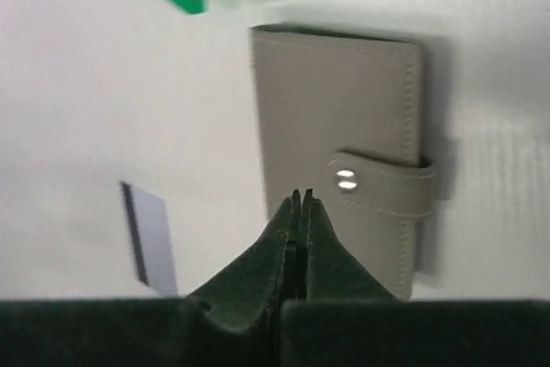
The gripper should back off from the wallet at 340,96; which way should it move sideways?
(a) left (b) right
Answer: a
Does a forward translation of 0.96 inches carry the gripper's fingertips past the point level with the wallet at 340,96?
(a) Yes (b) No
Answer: b
